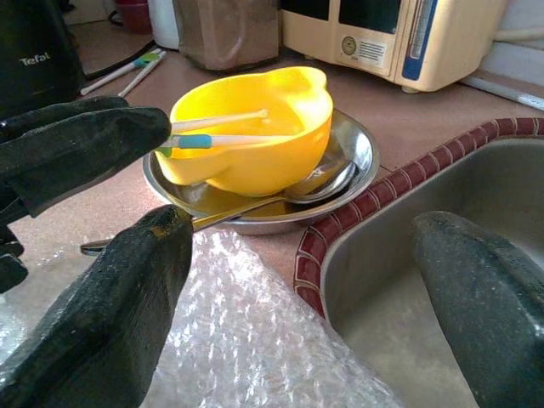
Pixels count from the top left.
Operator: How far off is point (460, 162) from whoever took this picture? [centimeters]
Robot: 29.8 cm
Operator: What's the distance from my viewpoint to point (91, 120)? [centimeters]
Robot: 13.5 cm
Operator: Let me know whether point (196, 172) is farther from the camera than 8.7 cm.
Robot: yes
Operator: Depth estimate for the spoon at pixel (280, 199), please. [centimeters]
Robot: 21.0 cm
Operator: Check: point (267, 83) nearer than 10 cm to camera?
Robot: no
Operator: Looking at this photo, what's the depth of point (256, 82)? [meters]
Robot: 0.261 m
